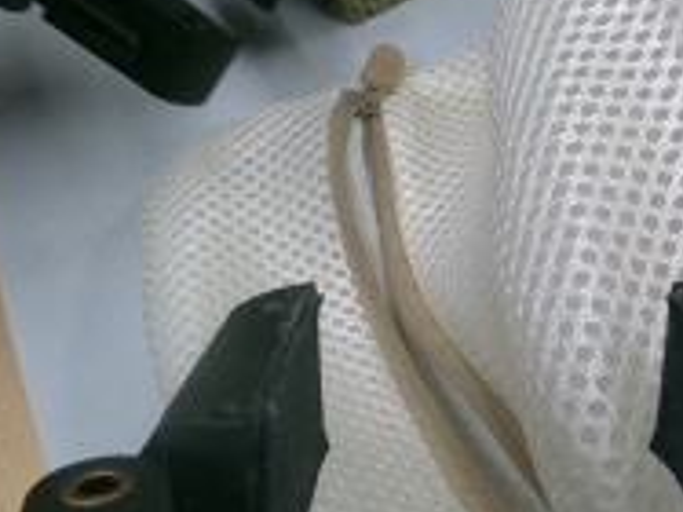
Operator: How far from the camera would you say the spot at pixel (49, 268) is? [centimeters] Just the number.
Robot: 25
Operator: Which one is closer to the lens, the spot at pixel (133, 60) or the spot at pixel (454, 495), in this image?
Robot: spot at pixel (454, 495)
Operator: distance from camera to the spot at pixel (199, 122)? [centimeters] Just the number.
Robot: 27
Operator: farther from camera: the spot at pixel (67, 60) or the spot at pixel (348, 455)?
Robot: spot at pixel (67, 60)
